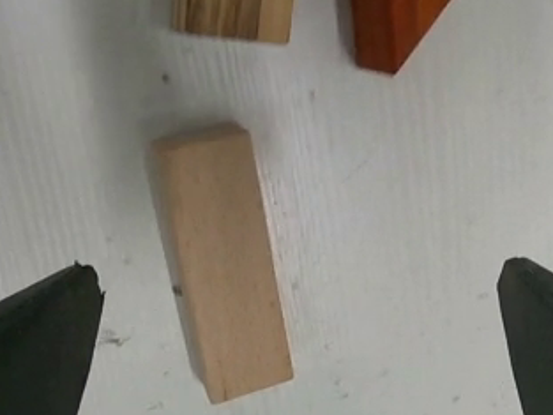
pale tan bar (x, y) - <223, 260>
